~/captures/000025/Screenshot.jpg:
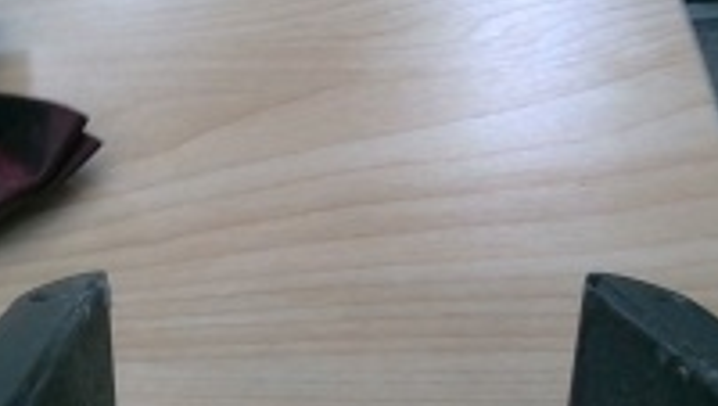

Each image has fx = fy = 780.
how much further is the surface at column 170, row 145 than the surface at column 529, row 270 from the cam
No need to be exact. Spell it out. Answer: forty-one millimetres
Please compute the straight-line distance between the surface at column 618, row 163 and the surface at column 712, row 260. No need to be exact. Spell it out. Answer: thirty millimetres
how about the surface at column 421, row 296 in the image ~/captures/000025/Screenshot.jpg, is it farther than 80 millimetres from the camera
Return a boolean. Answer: true
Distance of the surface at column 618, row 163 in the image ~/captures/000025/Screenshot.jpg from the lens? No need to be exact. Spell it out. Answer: one hundred seventy-five millimetres
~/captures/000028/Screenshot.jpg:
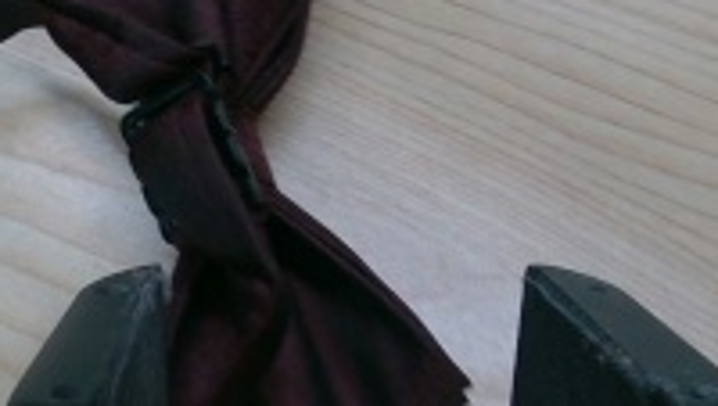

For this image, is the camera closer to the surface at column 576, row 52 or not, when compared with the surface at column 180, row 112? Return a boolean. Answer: false
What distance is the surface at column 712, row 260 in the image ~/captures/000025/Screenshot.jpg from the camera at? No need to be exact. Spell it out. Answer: one hundred fifty-five millimetres
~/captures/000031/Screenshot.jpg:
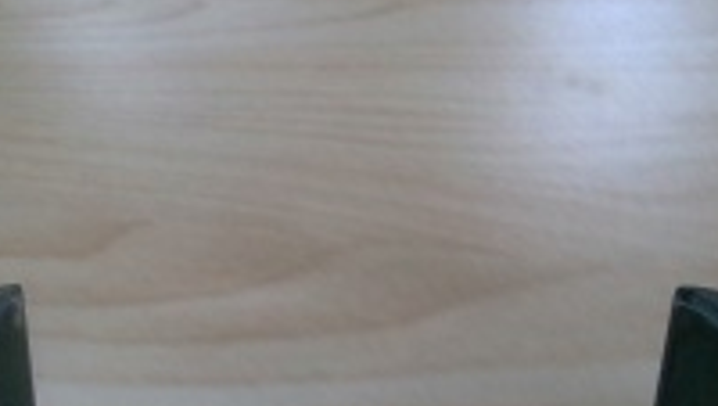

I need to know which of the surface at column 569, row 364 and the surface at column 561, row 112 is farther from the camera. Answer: the surface at column 561, row 112
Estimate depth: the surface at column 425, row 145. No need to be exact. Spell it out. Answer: two hundred one millimetres
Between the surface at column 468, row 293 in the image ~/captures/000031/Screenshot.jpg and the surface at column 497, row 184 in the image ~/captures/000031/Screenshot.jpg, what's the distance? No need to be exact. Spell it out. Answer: thirty-three millimetres
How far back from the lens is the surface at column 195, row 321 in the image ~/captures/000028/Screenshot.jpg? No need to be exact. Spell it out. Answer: one hundred twenty-seven millimetres
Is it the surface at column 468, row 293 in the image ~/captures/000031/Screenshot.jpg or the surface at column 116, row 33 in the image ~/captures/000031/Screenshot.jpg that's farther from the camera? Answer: the surface at column 116, row 33 in the image ~/captures/000031/Screenshot.jpg
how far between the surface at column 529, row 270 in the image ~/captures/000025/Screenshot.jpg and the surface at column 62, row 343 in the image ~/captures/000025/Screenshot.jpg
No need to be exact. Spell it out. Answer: one hundred millimetres
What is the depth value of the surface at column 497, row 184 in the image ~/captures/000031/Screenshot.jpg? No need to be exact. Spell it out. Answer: one hundred eighty-nine millimetres
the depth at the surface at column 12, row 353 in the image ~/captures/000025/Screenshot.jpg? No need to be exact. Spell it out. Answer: seventy-seven millimetres
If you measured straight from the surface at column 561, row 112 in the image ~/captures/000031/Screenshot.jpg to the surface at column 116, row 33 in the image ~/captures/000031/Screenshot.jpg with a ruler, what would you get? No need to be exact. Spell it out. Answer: one hundred forty millimetres
